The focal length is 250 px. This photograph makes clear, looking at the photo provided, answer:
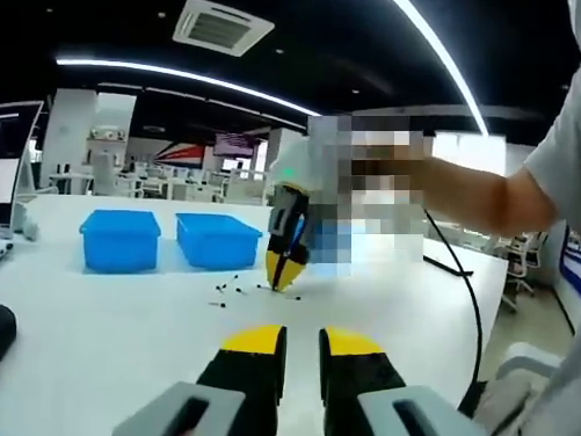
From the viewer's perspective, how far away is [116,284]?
0.230 meters

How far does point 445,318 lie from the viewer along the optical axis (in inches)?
10.28

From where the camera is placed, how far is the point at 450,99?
2950 millimetres

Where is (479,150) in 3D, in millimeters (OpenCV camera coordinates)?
(3608, -1304, 3507)

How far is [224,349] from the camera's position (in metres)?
0.083

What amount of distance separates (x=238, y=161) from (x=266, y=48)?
1718 mm

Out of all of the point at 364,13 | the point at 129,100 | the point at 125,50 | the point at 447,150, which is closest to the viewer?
the point at 364,13

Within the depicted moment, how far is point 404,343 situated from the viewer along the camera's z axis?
8.15 inches

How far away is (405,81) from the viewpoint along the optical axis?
2892mm

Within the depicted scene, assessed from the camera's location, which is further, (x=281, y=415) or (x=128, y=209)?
(x=128, y=209)

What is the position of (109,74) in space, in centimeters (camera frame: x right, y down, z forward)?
(-339.1, -265.6, 300.5)

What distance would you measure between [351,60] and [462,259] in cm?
299.7

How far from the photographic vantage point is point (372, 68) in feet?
9.056

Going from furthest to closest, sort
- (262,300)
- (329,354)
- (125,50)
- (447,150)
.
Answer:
1. (447,150)
2. (125,50)
3. (262,300)
4. (329,354)

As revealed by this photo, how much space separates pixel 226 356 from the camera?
79 millimetres

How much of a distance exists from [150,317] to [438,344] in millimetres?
297

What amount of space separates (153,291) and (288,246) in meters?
0.174

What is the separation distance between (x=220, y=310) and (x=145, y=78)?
4.959 m

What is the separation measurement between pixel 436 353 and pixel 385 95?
167.05 inches

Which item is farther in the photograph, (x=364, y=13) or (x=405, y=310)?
(x=364, y=13)

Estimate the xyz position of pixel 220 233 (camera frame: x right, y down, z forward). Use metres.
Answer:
(-0.103, 0.023, 0.353)

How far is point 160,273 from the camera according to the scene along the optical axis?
0.969 feet

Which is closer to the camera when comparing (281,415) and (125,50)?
(281,415)
